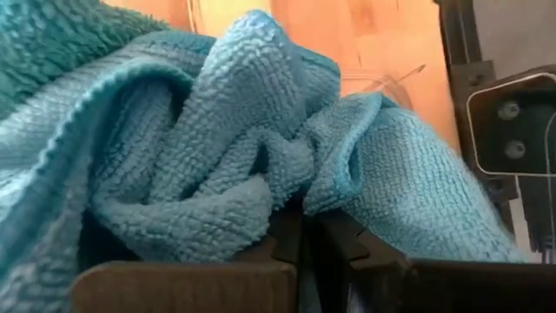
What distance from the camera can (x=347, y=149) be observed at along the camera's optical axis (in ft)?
0.277

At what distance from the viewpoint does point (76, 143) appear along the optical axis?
0.067 m

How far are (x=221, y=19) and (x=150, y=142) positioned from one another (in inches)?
3.89

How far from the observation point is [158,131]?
0.077 metres

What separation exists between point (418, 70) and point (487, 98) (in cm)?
3.6

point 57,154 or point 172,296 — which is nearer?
point 172,296

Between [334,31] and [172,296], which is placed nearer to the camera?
[172,296]

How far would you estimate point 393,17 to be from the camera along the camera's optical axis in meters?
0.153

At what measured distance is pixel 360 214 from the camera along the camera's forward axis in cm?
8.7

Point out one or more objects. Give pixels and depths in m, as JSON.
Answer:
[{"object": "teal towel", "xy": [287, 188], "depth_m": 0.083}]

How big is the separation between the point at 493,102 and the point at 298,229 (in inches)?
5.01

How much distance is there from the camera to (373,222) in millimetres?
85

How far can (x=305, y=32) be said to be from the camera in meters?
0.149

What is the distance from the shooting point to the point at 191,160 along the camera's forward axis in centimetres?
7.7

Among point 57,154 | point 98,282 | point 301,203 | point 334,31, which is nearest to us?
point 98,282

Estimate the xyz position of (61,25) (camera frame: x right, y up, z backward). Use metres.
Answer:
(-0.058, 0.035, -0.074)

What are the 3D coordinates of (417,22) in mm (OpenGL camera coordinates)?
(76, 76, -154)

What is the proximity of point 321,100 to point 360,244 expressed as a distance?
0.183ft
